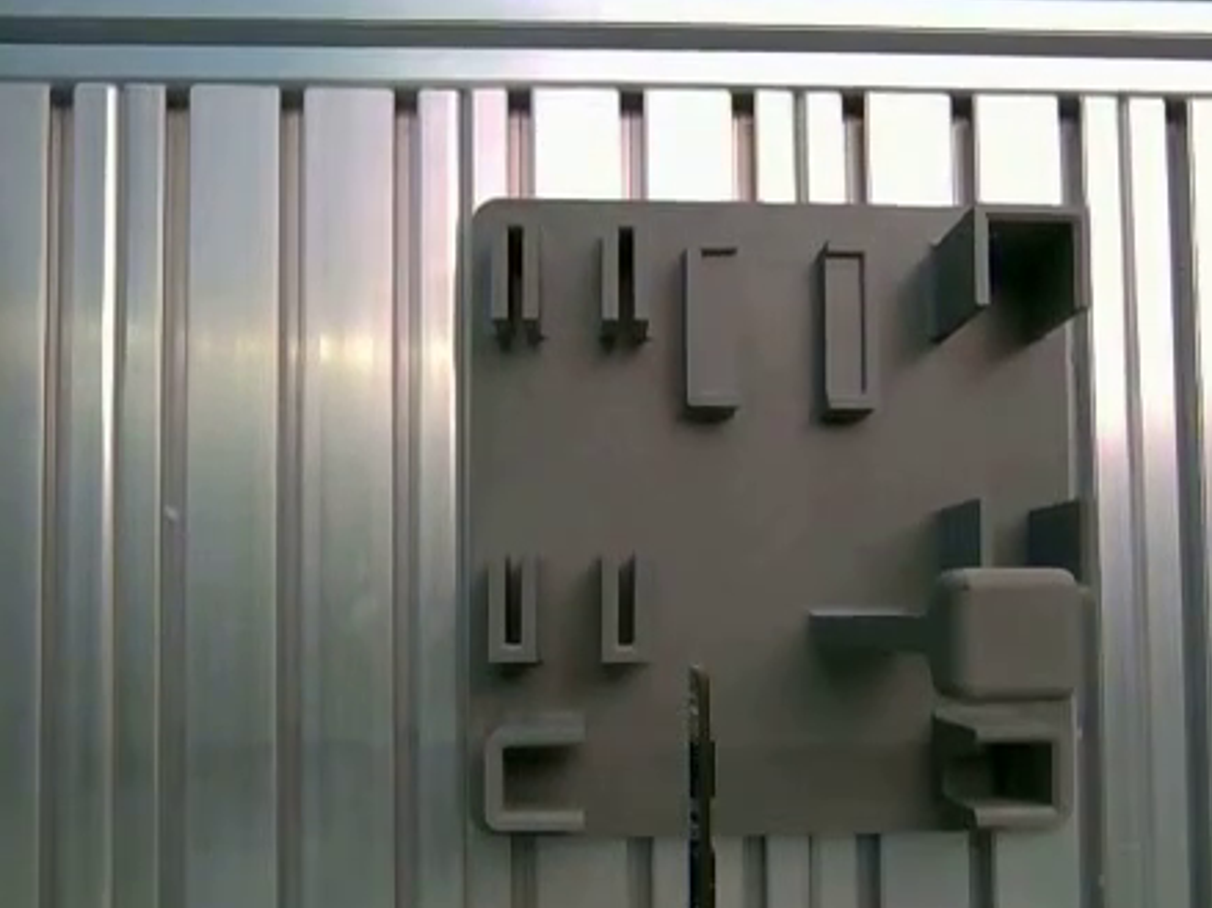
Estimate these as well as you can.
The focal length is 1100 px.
- How broad is the grey holder tray? Measure in cm. Format: JSON
- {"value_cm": 20.0}
